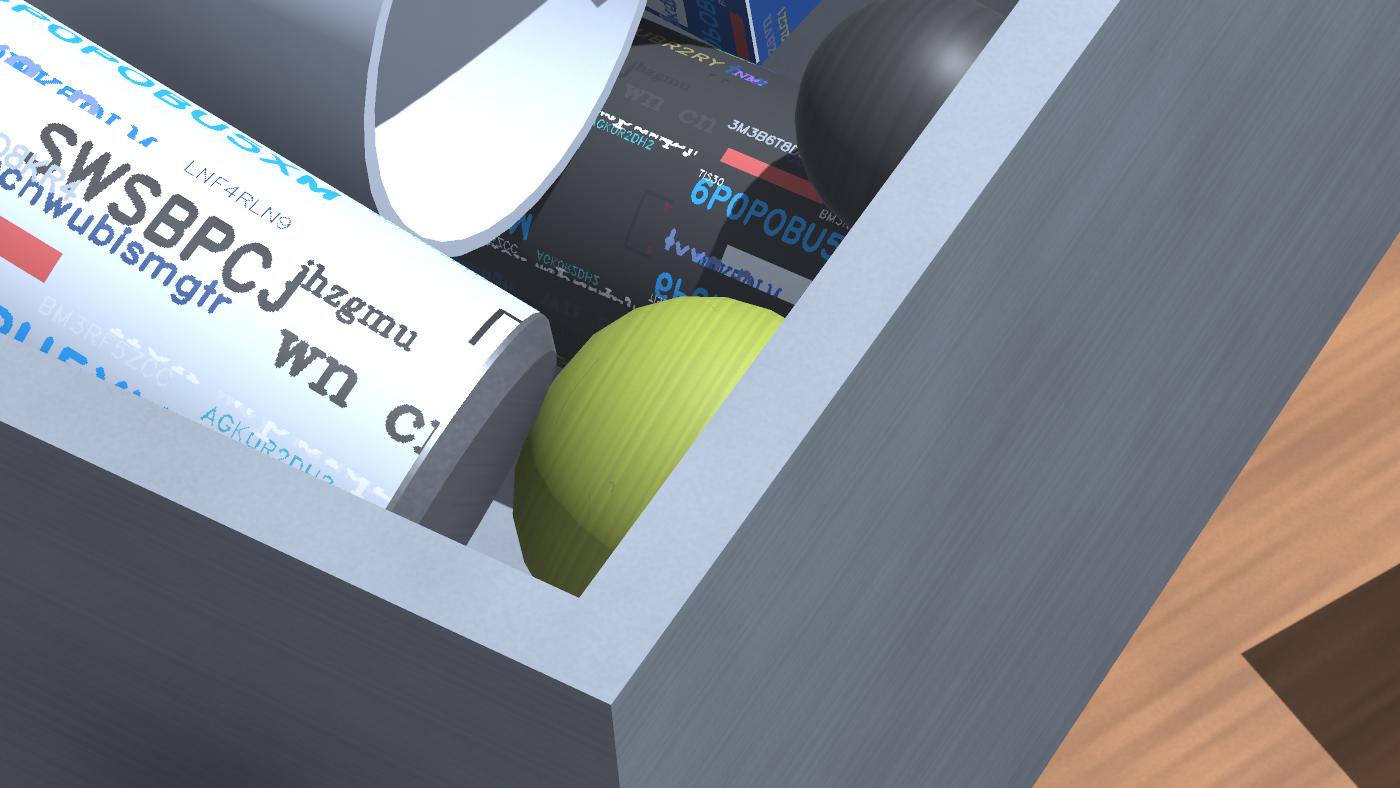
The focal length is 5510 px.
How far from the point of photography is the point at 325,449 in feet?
2.74

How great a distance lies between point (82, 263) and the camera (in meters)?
0.84

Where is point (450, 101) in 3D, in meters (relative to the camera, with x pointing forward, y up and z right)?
(0.939, 0.050, -0.043)

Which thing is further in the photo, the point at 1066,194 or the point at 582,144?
the point at 582,144

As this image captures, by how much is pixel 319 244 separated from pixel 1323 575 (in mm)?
202

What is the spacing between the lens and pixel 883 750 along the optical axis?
0.85 meters

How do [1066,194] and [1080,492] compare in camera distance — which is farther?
[1080,492]

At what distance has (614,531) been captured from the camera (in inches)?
34.51

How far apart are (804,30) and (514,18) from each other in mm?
102

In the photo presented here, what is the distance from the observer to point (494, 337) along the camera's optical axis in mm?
850

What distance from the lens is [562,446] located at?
2.896 ft

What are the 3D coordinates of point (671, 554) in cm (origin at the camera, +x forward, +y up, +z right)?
(74.9, -2.2, -0.4)

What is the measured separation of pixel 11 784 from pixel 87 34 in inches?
5.11

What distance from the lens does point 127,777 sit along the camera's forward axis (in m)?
0.83

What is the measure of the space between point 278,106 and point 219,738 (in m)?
0.12

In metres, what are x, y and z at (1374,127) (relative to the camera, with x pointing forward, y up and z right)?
(0.955, 0.046, 0.117)

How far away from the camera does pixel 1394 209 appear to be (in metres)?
0.99

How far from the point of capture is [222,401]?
83.7cm

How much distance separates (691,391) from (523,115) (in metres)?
0.08

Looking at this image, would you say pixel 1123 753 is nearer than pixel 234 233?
No
